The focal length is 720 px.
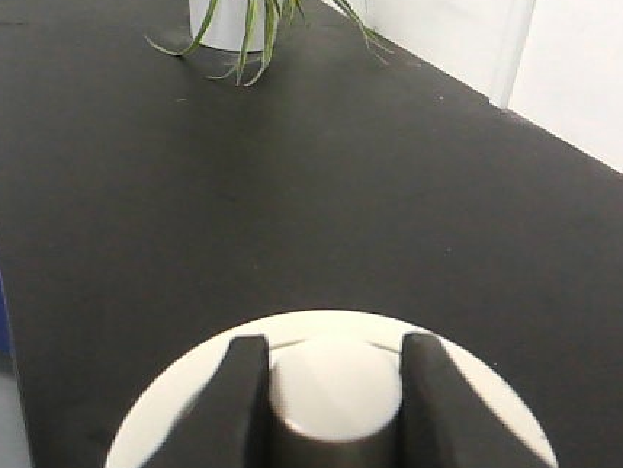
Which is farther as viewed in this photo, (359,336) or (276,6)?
(276,6)

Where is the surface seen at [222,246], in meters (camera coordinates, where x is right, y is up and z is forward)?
(-0.081, -0.011, 0.664)

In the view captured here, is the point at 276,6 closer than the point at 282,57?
Yes

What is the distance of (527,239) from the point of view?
2.456ft

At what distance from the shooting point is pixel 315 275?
2.110 feet

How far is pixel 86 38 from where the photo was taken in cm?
114.9

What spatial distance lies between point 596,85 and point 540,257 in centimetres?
35.6

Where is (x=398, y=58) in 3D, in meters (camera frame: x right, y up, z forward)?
(0.158, 0.316, 1.278)

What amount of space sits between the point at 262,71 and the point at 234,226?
1.513 ft

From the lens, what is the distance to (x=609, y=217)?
81.3 cm

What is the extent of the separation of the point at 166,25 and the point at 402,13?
0.43m

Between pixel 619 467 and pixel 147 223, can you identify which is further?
pixel 147 223

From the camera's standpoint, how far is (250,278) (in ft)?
2.06

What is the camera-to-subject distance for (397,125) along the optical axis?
989 mm

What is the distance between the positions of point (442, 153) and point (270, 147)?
22.4 centimetres

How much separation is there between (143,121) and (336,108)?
0.28 metres

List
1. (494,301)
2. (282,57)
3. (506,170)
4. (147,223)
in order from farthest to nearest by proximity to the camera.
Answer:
1. (282,57)
2. (506,170)
3. (147,223)
4. (494,301)

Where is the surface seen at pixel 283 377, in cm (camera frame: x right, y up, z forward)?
(-0.4, -2.4, 12.1)

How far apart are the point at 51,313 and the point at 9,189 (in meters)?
0.21

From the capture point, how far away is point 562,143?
1003mm

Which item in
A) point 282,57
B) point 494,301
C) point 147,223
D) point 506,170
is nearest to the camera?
point 494,301

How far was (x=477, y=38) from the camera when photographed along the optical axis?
45.33 inches

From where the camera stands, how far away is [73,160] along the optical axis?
778 mm
